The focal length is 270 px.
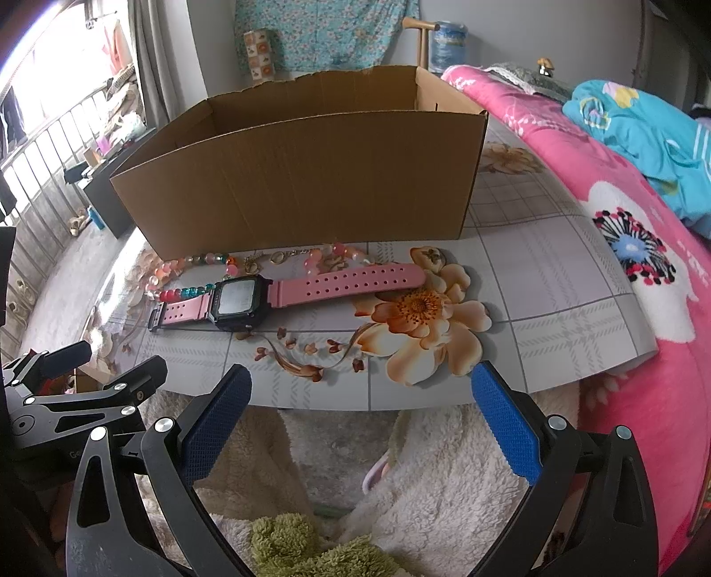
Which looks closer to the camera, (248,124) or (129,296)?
(129,296)

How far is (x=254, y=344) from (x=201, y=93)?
1871 mm

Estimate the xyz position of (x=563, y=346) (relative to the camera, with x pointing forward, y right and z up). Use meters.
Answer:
(0.155, 0.144, -0.039)

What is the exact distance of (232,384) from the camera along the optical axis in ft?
0.300

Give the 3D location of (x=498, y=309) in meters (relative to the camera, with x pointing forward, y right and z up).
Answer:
(0.180, 0.097, -0.013)

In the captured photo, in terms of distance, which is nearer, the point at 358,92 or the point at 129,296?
the point at 129,296

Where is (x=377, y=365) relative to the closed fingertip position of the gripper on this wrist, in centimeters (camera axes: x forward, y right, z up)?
(3.7, 0.8, -0.9)

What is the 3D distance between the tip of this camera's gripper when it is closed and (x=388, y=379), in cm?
3.8

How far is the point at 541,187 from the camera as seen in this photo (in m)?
0.268

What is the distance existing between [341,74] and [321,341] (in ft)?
1.087

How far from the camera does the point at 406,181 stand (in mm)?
185

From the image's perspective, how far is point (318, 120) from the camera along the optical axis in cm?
15.0

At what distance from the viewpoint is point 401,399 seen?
0.153 metres

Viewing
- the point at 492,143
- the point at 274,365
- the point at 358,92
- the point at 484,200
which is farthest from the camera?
the point at 492,143

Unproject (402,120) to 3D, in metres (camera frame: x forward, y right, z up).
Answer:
(0.150, 0.025, 0.110)

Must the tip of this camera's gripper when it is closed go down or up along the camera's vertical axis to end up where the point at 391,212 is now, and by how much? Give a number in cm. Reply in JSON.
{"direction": "up", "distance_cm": 9.8}

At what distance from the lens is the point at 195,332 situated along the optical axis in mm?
184

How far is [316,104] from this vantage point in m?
0.305

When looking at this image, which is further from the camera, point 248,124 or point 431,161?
point 248,124

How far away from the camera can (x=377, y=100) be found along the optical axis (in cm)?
30.5

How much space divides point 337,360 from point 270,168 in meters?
0.142

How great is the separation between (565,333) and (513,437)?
0.453ft

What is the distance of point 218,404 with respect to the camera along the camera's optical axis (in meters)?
0.078

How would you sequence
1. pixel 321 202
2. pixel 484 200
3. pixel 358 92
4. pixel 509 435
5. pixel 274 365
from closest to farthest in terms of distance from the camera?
pixel 509 435 → pixel 274 365 → pixel 321 202 → pixel 484 200 → pixel 358 92

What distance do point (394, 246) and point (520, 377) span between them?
141mm

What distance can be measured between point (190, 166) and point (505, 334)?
0.263 meters

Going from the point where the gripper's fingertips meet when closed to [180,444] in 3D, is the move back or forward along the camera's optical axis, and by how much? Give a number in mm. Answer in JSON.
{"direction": "back", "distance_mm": 72}
